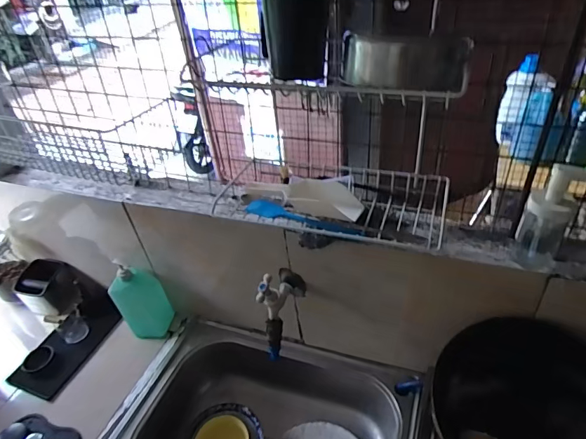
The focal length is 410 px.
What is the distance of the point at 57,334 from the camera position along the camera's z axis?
109.8 cm

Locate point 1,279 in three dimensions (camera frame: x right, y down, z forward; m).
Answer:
(-0.803, 0.165, 1.153)

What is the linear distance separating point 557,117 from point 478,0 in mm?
194

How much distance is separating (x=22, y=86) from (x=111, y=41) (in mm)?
328

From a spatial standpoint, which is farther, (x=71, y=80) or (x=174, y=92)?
(x=71, y=80)

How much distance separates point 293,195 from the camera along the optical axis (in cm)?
68.8

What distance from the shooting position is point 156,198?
0.870 m

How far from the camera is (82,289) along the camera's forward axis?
3.614 feet

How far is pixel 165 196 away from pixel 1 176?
48.5cm

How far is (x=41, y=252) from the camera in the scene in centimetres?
130.2

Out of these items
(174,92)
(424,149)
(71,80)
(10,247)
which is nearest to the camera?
(424,149)

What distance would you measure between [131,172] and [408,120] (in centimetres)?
51.2

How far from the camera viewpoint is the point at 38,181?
102.5 centimetres

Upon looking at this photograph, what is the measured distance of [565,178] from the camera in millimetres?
547

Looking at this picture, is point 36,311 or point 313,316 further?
point 36,311

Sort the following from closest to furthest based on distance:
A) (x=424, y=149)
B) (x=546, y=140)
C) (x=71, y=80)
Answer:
(x=546, y=140)
(x=424, y=149)
(x=71, y=80)

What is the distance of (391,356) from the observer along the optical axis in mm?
958

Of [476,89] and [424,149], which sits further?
[424,149]

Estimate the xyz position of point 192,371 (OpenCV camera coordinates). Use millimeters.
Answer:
(-244, 370, 1007)

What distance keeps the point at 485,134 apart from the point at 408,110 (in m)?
0.124

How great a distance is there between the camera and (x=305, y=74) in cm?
59.3

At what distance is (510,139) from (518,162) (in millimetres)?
39

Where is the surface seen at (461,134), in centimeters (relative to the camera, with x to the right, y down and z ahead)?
(26.2, -13.1, 63.2)
